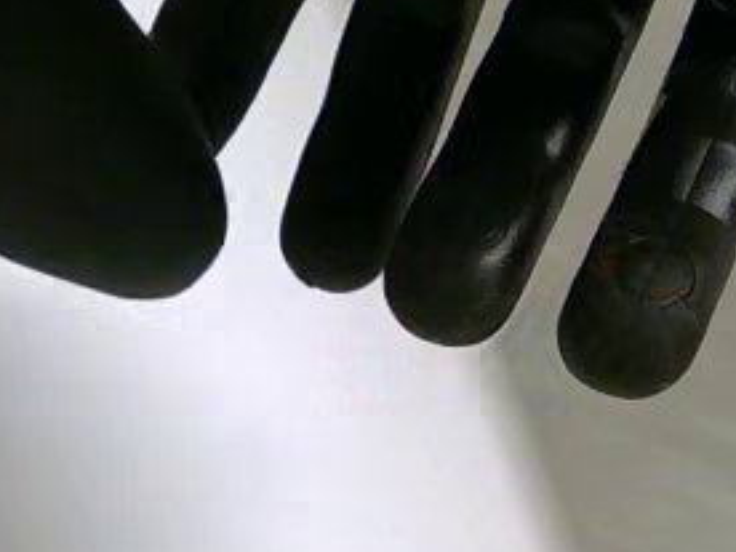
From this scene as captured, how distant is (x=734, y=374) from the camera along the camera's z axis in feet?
1.739

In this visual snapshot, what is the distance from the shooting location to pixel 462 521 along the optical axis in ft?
1.522

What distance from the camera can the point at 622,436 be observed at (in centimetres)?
55.0

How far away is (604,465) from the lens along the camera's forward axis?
552 millimetres

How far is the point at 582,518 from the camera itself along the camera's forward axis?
552 millimetres
